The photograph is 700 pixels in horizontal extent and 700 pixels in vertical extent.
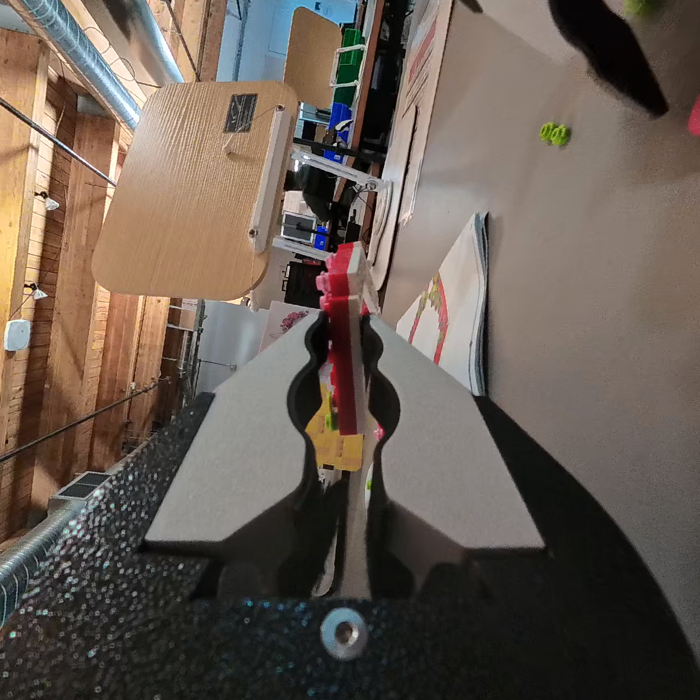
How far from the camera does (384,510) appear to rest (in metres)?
0.070

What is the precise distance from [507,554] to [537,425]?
0.109 m

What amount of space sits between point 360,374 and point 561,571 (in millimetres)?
83

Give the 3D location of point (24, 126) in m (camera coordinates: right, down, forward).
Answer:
(-2.441, -1.675, 2.943)

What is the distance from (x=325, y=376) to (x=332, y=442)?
8.8 centimetres

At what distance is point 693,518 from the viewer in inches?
3.82

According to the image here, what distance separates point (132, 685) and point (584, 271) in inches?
6.58

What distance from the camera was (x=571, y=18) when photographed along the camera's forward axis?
0.117m

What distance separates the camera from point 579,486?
74mm

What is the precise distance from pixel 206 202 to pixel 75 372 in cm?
474.3

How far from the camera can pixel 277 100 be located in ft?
1.841

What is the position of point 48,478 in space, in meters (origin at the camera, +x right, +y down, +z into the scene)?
(-3.372, 1.437, 4.313)

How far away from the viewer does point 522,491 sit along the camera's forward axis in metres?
0.073

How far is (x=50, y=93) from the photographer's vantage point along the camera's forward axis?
3.619m

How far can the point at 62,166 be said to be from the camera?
156.00 inches

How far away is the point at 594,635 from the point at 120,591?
6.6 centimetres

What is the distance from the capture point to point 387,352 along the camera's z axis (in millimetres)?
112

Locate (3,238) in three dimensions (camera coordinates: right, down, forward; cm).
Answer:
(-265.1, -84.9, 297.5)
